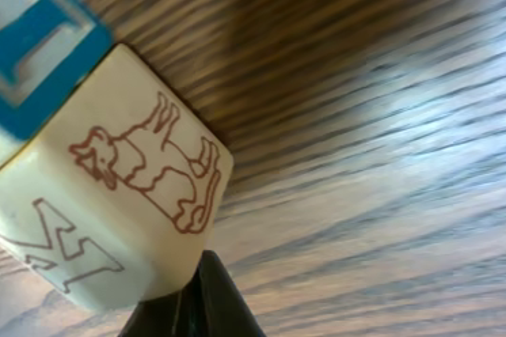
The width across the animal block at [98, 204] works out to 3.6 centimeters.
